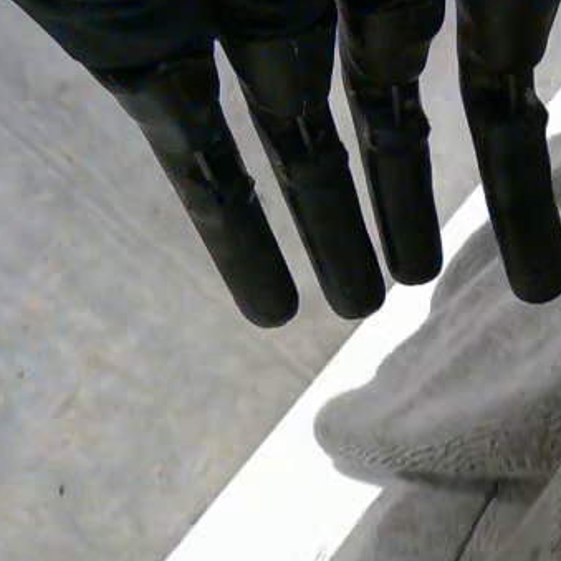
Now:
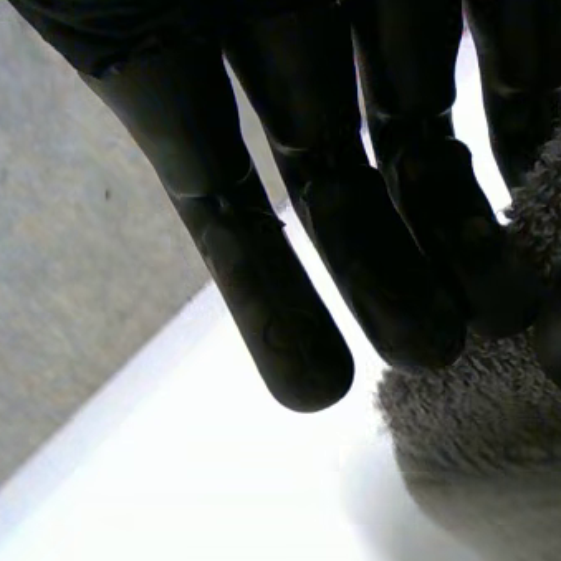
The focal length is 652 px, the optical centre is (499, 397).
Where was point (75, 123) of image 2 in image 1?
[28, 429]
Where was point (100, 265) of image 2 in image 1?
[54, 560]
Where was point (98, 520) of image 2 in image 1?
out of view
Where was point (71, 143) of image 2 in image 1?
[25, 448]
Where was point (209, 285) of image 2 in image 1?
[168, 558]
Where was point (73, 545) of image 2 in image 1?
out of view
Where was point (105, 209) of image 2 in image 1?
[59, 504]
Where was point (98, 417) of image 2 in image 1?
out of view
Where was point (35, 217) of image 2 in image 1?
out of view
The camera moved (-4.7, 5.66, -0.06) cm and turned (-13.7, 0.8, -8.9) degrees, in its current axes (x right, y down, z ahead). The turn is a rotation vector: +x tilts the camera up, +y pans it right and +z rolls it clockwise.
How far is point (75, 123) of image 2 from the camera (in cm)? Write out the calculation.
In image 1: (28, 429)
Lens distortion: too large to triangulate
Depth: about 48.9 cm
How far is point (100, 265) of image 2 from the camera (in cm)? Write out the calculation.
In image 1: (54, 560)
Lens distortion: too large to triangulate
Depth: about 51.9 cm
